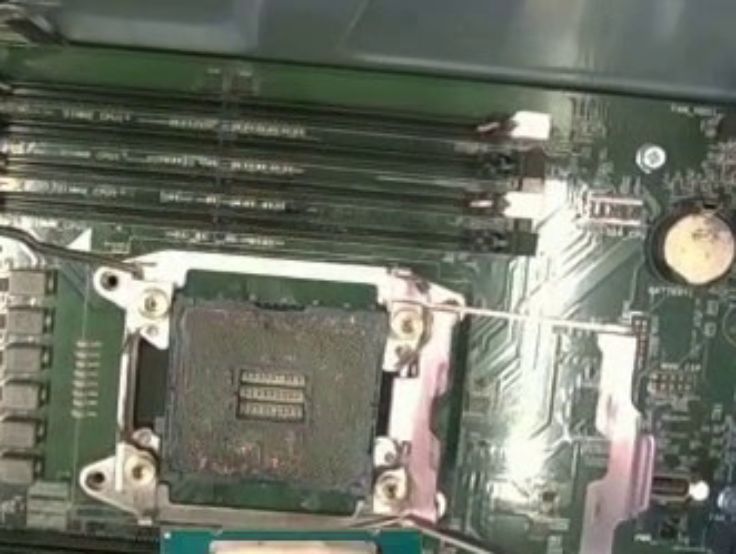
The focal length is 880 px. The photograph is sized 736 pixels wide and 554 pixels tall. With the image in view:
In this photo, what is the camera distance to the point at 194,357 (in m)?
0.240

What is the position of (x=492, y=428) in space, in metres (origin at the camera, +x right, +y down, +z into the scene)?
(0.035, 0.044, 0.259)

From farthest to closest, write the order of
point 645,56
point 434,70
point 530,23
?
point 434,70
point 645,56
point 530,23

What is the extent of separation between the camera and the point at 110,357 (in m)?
0.239

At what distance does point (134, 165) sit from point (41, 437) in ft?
0.263

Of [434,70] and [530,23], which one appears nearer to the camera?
[530,23]

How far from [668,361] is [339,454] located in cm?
9.9

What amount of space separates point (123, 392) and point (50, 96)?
0.084 meters

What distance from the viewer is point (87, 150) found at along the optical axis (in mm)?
236

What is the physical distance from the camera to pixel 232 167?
0.242 metres

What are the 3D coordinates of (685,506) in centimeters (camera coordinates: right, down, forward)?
(9.1, 6.7, 26.7)

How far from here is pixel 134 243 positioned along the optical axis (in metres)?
0.240

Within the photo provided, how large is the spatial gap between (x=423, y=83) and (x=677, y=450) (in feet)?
0.423

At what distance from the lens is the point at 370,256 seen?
0.818 feet

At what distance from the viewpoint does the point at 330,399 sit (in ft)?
0.808

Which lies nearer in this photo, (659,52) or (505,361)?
(659,52)

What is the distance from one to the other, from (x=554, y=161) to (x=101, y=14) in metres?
0.130

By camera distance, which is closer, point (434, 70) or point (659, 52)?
point (659, 52)

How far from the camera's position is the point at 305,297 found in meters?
0.246

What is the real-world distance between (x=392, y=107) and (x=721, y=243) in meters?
0.099

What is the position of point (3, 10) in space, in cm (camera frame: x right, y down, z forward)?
(-9.1, -6.7, 21.2)

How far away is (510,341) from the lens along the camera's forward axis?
0.258 metres

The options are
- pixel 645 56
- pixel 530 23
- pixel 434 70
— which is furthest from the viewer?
pixel 434 70
